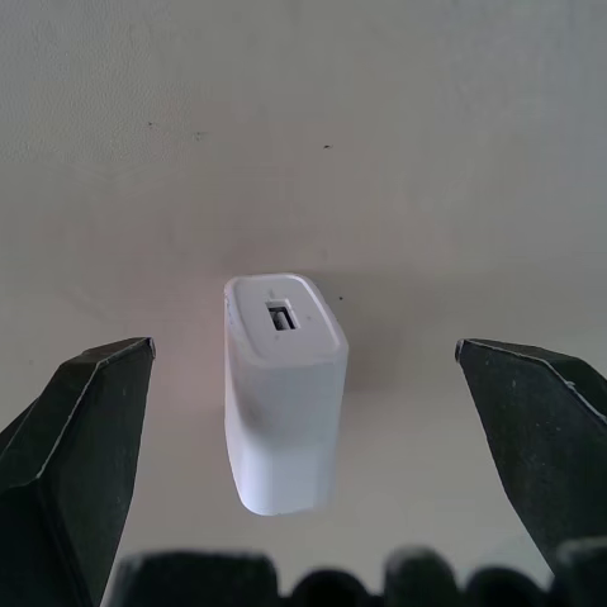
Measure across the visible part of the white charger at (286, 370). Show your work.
True size ≈ 5.4 cm
Opposite edges: (285, 274), (288, 512)
Size in pixels = √((288 - 285)² + (512 - 274)²) = 238 px
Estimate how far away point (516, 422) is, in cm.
8.4
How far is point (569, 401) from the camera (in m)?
0.071
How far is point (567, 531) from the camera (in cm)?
7.3
